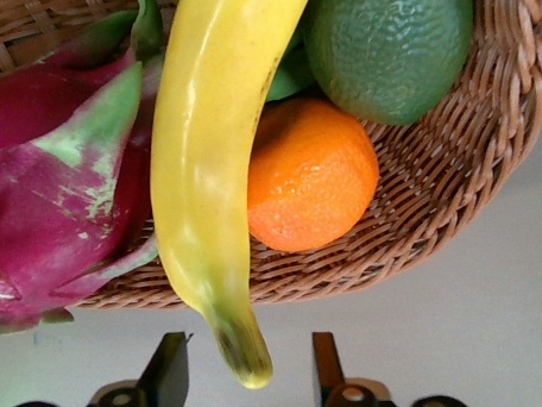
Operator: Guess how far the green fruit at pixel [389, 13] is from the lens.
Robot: about 14.6 cm
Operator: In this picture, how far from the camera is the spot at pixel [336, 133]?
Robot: about 18.6 cm
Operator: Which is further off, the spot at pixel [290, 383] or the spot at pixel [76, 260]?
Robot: the spot at pixel [290, 383]
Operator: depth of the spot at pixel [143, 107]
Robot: about 19.3 cm
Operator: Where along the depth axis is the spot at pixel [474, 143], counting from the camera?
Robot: about 18.6 cm
